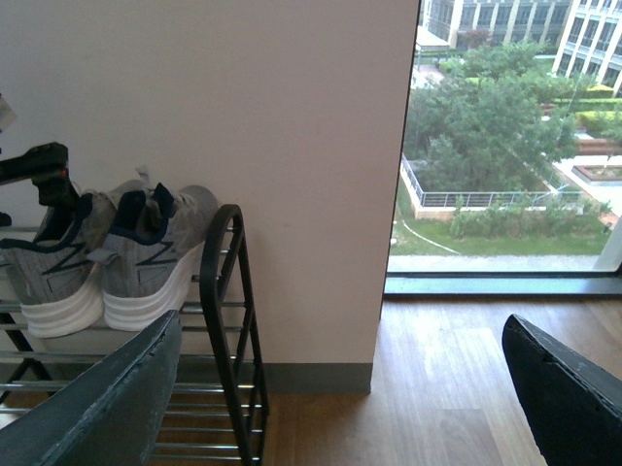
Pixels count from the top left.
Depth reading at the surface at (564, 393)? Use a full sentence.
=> In this image, the depth of the surface at (564, 393) is roughly 0.078 m.
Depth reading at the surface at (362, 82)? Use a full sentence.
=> In this image, the depth of the surface at (362, 82) is roughly 0.525 m.
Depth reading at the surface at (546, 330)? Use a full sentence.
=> In this image, the depth of the surface at (546, 330) is roughly 1.105 m.
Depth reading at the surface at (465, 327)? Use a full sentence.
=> In this image, the depth of the surface at (465, 327) is roughly 1.124 m.
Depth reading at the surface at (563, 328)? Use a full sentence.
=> In this image, the depth of the surface at (563, 328) is roughly 1.112 m.
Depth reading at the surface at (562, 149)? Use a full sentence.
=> In this image, the depth of the surface at (562, 149) is roughly 0.995 m.
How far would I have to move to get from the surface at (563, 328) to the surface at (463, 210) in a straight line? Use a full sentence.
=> The surface at (463, 210) lies at a distance from the surface at (563, 328) of about 0.455 m.
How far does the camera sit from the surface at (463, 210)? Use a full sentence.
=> The image puts the surface at (463, 210) at a depth of 1.099 m.
